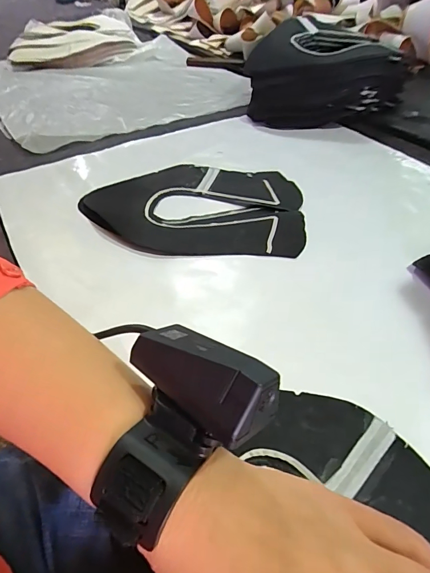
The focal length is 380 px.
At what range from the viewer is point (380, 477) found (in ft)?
0.727

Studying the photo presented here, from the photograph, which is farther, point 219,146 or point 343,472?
point 219,146

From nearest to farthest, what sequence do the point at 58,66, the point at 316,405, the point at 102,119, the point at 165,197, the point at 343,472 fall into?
the point at 343,472 < the point at 316,405 < the point at 165,197 < the point at 102,119 < the point at 58,66

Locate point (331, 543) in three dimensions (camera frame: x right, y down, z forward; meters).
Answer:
(0.049, 0.108, 0.158)

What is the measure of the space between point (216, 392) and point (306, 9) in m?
0.944

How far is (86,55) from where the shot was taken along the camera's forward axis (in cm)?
83.8

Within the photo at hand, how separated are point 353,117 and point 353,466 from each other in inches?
20.61

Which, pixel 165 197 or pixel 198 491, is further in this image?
pixel 165 197

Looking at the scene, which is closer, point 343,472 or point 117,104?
point 343,472

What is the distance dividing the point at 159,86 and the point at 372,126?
1.325 feet

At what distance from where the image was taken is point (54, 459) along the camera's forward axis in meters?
0.173

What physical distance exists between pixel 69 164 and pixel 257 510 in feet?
1.539

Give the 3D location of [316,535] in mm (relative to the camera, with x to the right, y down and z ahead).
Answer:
(43, 105, 159)

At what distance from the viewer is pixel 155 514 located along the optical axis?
14.4 centimetres

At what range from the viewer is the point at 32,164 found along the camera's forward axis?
0.499 meters

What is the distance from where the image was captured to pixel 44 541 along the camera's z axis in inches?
11.47

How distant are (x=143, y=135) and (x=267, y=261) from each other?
30.8 centimetres

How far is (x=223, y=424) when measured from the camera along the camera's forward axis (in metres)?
0.147

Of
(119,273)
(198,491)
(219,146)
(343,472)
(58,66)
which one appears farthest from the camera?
(58,66)

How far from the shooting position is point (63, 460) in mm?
169

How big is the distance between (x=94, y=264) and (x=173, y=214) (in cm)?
9.9

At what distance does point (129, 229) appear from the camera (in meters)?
0.385

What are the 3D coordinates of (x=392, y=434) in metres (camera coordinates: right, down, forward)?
(0.112, 0.094, 0.238)
